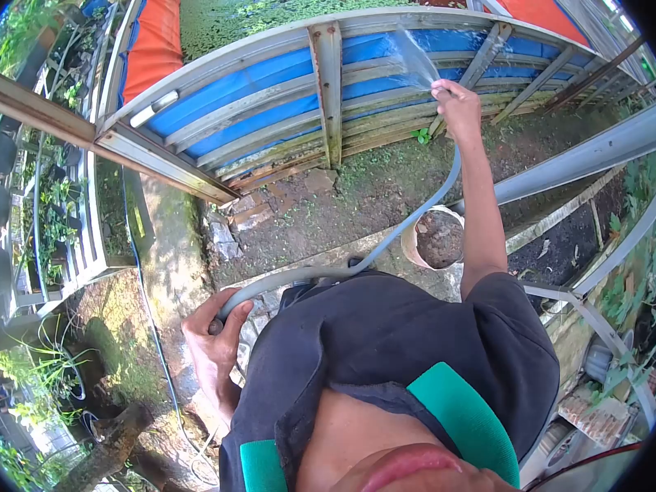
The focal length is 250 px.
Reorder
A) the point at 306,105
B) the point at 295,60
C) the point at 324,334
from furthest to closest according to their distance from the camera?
1. the point at 306,105
2. the point at 295,60
3. the point at 324,334

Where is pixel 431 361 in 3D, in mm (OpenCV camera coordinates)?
(86, 95, 179)

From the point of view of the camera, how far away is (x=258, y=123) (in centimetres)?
79.7

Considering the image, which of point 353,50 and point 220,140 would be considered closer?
point 353,50

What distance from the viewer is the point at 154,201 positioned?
133.8cm

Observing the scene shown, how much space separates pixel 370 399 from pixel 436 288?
1.290 metres

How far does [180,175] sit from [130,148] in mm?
314

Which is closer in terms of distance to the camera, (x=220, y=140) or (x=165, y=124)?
(x=165, y=124)

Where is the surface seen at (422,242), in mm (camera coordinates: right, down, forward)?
(436, -15, 1102)

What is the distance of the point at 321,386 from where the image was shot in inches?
7.24

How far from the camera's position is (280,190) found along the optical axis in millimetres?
1374

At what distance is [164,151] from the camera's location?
661 millimetres

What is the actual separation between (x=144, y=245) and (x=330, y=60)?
1537mm

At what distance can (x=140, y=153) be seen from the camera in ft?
1.943

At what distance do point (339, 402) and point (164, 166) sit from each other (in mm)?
918

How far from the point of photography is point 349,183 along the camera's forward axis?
1.389 m

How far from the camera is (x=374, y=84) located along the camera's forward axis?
76.7 cm

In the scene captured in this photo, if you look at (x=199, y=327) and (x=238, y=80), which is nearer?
(x=199, y=327)

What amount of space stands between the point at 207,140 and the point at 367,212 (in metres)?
0.913

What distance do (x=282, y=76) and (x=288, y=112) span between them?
0.661 ft

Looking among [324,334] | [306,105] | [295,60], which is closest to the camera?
[324,334]

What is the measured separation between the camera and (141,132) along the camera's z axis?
52.6cm

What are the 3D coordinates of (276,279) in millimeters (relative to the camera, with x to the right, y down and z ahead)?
(-65, 43, 316)
